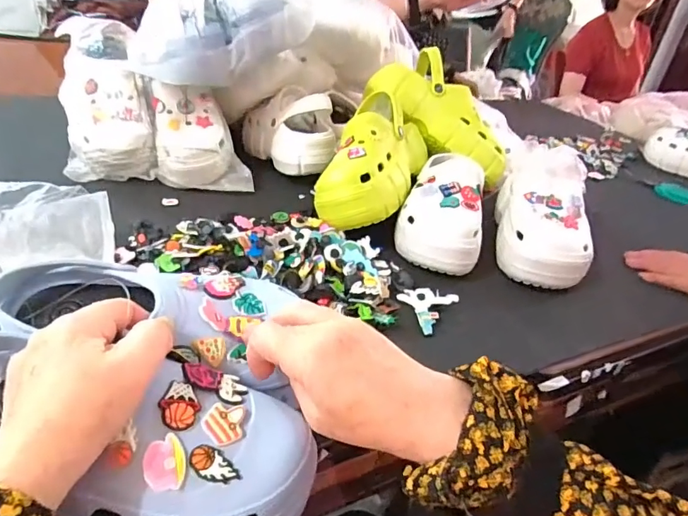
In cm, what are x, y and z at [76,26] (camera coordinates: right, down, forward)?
(-41.9, -36.4, 74.8)

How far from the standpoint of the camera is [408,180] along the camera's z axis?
2.212 ft

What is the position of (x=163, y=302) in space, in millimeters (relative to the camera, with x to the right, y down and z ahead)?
(-124, 30, 326)

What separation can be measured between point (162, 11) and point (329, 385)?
642 millimetres

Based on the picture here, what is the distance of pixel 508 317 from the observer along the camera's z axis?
59.2 cm

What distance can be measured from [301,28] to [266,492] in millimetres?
600

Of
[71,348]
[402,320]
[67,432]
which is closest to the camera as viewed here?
[67,432]

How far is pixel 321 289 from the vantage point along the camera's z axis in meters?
0.529

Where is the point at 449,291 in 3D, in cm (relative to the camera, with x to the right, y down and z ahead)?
(12.8, 4.1, 57.8)

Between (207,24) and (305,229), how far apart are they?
32.2cm

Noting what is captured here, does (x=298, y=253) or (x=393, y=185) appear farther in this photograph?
(x=393, y=185)

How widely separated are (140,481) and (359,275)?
33.1 cm

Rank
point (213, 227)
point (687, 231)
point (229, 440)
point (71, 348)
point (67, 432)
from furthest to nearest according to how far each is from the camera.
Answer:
point (687, 231) > point (213, 227) > point (229, 440) > point (71, 348) > point (67, 432)

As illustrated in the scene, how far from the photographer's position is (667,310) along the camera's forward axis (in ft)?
2.166

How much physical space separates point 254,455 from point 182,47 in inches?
22.48

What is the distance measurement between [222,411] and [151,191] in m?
0.506

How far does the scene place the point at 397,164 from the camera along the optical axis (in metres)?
0.664

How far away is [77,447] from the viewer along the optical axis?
23.0 cm

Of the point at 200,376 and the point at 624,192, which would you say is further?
the point at 624,192

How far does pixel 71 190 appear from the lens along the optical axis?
1.722 feet

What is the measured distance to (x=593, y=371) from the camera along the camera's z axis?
0.528 metres

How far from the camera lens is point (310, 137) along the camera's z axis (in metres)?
0.778
